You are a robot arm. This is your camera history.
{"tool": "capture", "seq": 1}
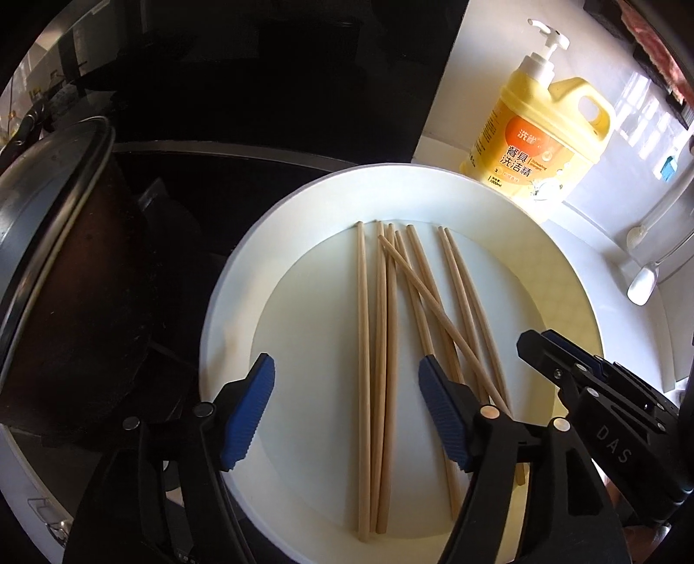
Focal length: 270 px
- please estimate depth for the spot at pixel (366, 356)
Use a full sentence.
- The spot at pixel (366, 356) has a depth from the camera of 17 centimeters.
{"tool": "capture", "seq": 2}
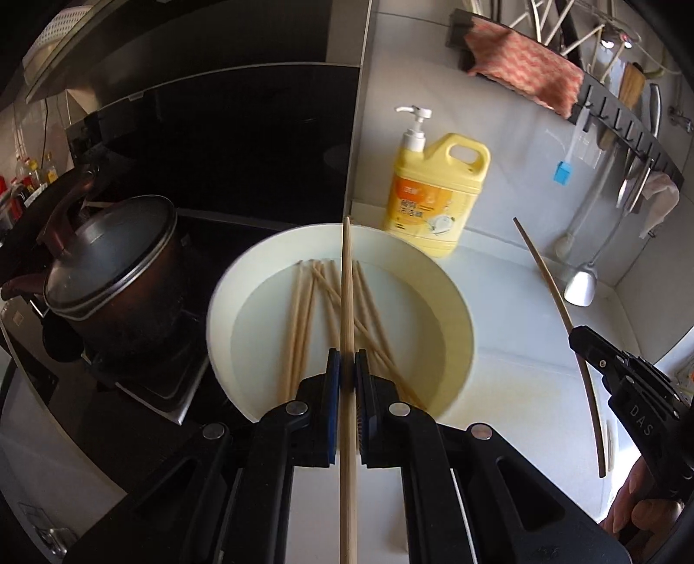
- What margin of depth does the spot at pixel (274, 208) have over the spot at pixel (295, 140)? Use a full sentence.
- Along the optical axis, the spot at pixel (274, 208) is offset behind the spot at pixel (295, 140) by 10 centimeters.
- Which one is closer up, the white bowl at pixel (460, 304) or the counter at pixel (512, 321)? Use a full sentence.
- Between the white bowl at pixel (460, 304) and the counter at pixel (512, 321), the one more in the foreground is the white bowl.
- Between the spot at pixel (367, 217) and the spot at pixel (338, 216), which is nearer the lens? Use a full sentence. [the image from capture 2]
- Weighing the spot at pixel (338, 216) against the spot at pixel (367, 217) for camera distance, the nearer is the spot at pixel (338, 216).
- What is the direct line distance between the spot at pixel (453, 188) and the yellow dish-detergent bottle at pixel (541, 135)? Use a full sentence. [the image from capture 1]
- The distance from the spot at pixel (453, 188) to the yellow dish-detergent bottle at pixel (541, 135) is 12 centimeters.
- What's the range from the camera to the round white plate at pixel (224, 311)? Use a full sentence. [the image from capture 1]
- The distance between the camera and the round white plate at pixel (224, 311) comes out to 12 centimeters.
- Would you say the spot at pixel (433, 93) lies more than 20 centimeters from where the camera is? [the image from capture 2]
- yes
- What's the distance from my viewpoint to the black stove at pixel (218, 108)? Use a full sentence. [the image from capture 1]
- Measured from the camera, the black stove at pixel (218, 108) is 24 centimeters away.
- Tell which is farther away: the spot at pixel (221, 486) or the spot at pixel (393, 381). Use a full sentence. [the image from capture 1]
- Comparing how far the spot at pixel (221, 486) and the spot at pixel (393, 381) are from the camera, the farther is the spot at pixel (393, 381).
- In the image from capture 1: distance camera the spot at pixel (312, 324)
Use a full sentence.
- As far as I can tell, the spot at pixel (312, 324) is 18 centimeters from the camera.
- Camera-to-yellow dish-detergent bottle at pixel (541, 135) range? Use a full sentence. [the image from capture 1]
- The camera sees the yellow dish-detergent bottle at pixel (541, 135) at a depth of 17 centimeters.
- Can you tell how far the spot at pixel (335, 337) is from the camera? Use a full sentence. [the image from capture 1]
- The spot at pixel (335, 337) sits 18 centimeters from the camera.
